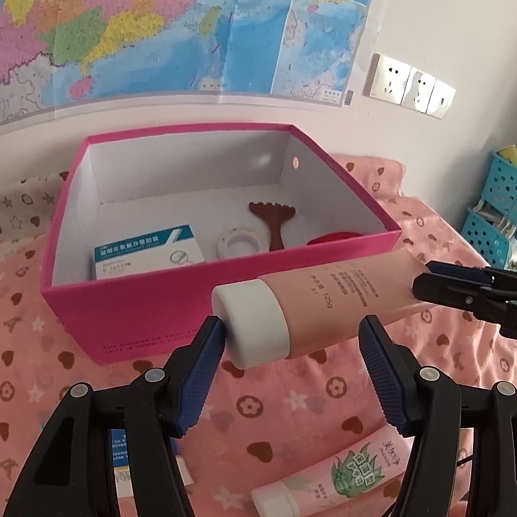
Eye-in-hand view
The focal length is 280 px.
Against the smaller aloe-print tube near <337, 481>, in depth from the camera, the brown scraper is farther.
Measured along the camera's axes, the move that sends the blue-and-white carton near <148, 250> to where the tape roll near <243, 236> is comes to 92 mm right, 17 mm up and 61 mm forward.
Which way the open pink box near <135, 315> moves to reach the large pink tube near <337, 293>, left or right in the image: right.
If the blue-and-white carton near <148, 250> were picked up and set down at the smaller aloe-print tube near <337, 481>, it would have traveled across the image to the right.
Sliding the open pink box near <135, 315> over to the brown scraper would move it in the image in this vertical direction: up.
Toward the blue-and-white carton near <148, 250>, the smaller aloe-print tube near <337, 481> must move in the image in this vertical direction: up.
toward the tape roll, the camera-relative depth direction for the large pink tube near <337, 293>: farther
